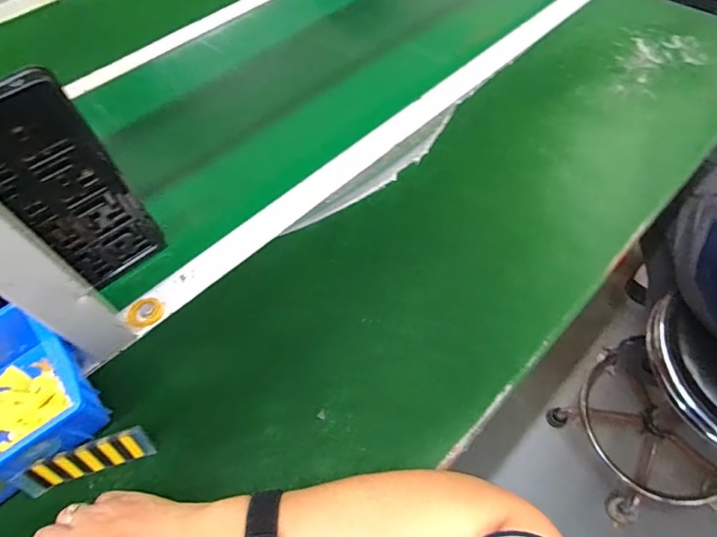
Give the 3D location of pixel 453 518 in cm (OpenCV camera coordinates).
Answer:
(6.2, 16.4, 29.1)

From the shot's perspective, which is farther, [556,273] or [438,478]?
[556,273]

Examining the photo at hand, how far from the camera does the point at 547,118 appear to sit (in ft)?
1.920

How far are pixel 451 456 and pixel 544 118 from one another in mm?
452

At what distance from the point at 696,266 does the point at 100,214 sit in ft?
2.611

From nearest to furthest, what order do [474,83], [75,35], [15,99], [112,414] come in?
[15,99], [112,414], [474,83], [75,35]

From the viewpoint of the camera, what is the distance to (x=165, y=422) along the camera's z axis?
1.364ft

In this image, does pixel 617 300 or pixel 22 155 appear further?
pixel 617 300

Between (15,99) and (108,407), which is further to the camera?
(108,407)

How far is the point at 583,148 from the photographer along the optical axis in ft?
1.812

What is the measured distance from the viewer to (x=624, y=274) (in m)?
1.184

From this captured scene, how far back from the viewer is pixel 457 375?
413 millimetres

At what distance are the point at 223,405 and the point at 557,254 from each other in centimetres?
37.5

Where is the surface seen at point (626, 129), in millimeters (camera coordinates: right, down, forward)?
(347, -180, 563)

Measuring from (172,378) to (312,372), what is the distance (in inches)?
5.38

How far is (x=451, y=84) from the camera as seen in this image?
2.112 ft

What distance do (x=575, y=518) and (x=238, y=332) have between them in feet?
3.105

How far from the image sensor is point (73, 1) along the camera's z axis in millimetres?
941

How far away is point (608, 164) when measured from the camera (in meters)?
0.531

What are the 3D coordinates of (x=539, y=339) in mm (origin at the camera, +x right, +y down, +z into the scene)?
(174, 68, 422)

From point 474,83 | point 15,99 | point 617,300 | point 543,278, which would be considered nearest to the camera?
point 15,99

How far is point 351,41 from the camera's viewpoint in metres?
0.822

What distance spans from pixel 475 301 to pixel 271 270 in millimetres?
225
